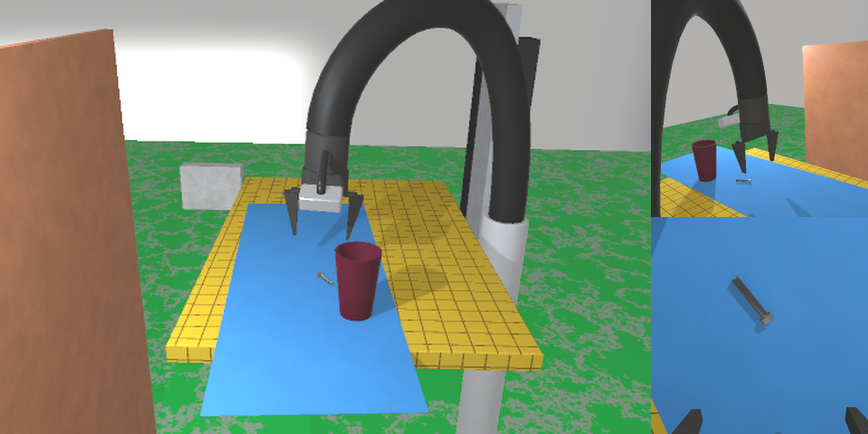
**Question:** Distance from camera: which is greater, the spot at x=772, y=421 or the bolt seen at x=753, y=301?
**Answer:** spot at x=772, y=421

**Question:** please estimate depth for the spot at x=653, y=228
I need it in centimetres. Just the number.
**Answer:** 13.2

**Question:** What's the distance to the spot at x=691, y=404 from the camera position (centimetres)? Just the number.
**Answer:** 18.7

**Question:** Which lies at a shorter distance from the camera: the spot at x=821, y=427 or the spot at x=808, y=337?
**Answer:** spot at x=808, y=337

